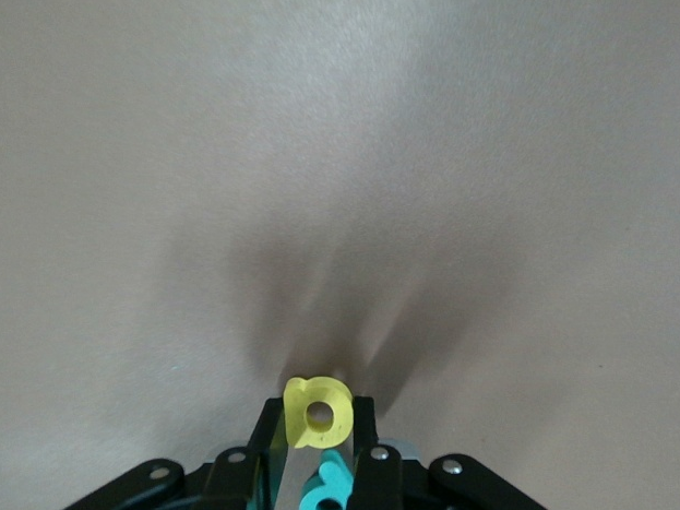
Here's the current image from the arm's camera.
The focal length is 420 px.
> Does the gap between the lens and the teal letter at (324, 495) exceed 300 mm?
no
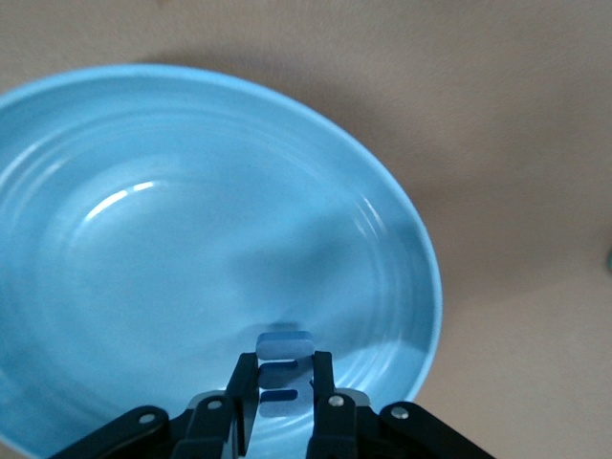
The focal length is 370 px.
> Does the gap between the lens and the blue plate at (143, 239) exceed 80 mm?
yes
